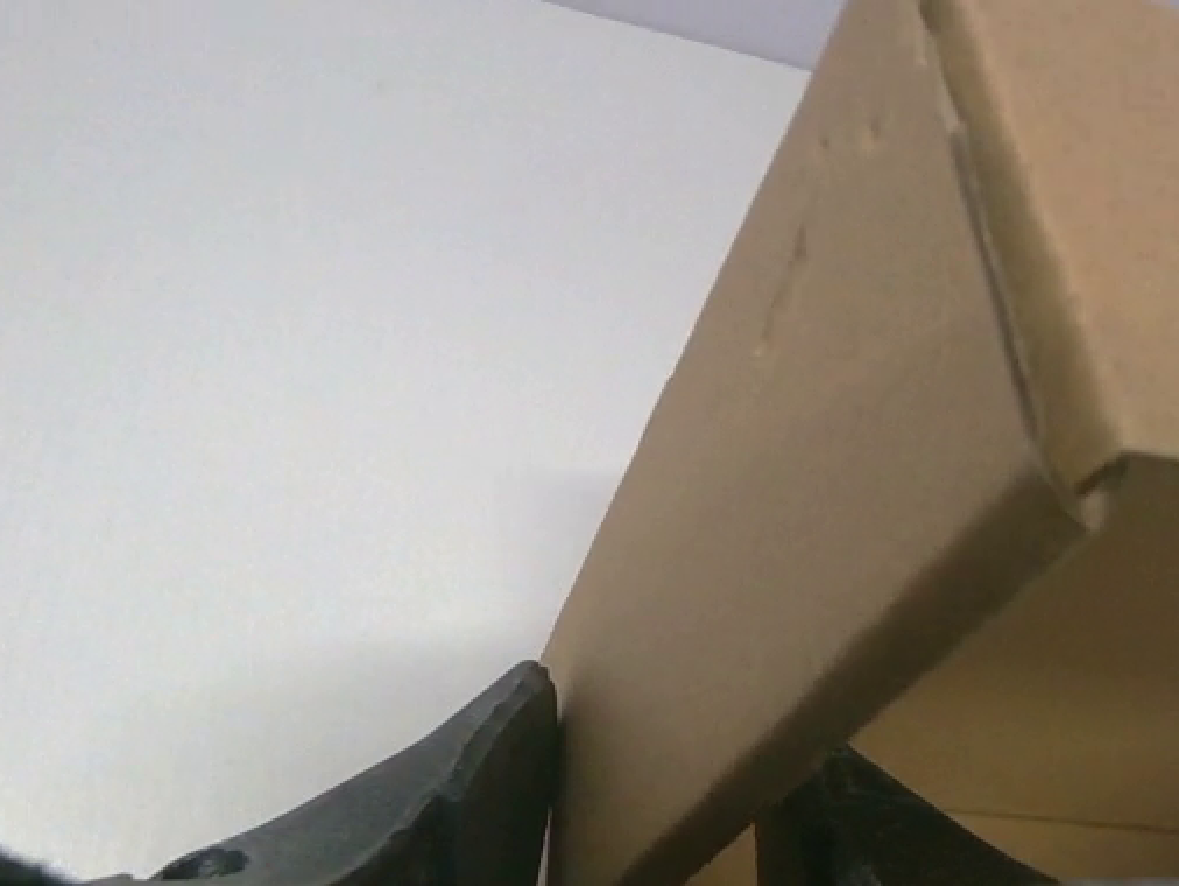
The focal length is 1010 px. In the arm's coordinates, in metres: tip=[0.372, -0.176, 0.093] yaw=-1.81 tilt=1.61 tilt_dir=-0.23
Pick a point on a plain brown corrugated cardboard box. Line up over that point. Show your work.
Plain brown corrugated cardboard box: at (1040, 395)
Where the gripper would land: (650, 683)
Offset right in the picture ~ -0.002 m
Offset up in the picture ~ -0.038 m (measured in the arm's xy plane; from this camera angle, the point appears above the landing spot)
Picture right, in the arm's axes = (cos(yaw), sin(yaw)) = (cos(-1.81), sin(-1.81)) = (-0.237, -0.972)
Picture up, in the arm's axes = (-sin(yaw), cos(yaw)) = (0.972, -0.237)
Move = offset right * picture right + offset up * picture up = -0.002 * (-0.237, -0.972) + (-0.038) * (0.972, -0.237) = (-0.036, 0.011) m
New position = tip + move = (0.372, -0.176) + (-0.036, 0.011) = (0.336, -0.165) m
Length of the move = sqrt((-0.036)**2 + 0.011**2) = 0.038 m
Lined up before moving (within 0.02 m)? 0.038 >= 0.02, so no
